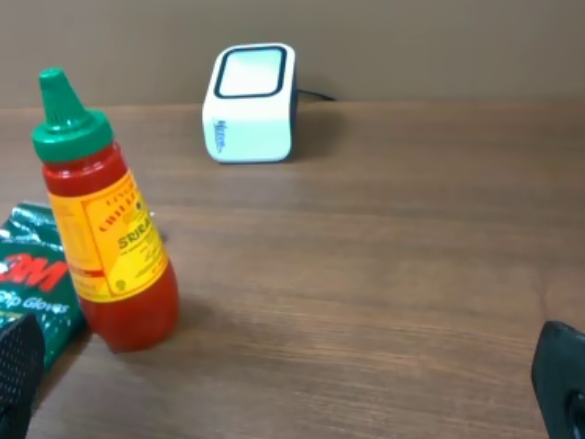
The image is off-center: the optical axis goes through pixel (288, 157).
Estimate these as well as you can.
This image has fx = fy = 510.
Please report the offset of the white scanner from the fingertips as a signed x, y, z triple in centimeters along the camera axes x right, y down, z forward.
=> (-3.8, -8.7, 41.3)
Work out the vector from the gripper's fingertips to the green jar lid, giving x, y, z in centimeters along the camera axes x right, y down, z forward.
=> (-11.2, -4.7, 16.8)
